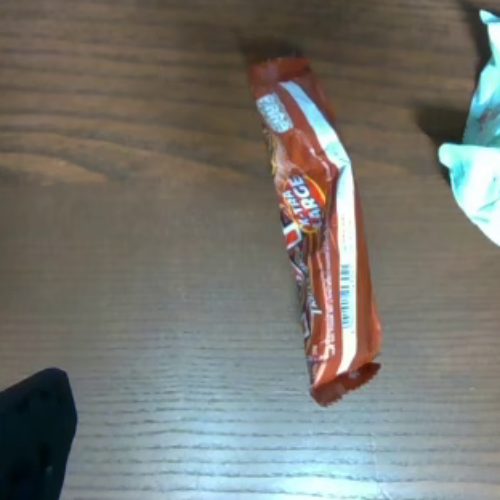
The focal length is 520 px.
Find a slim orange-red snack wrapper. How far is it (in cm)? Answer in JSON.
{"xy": [314, 180], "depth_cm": 25.8}
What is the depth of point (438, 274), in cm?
28.9
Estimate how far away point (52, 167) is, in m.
0.271
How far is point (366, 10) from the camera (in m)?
0.290
